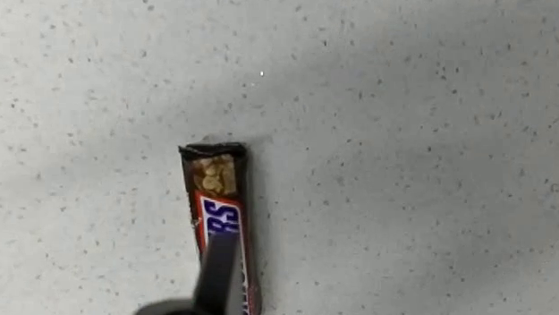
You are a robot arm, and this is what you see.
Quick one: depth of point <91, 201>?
0.358 metres
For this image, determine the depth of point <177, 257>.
0.372 metres
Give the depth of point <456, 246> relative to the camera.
0.384 metres
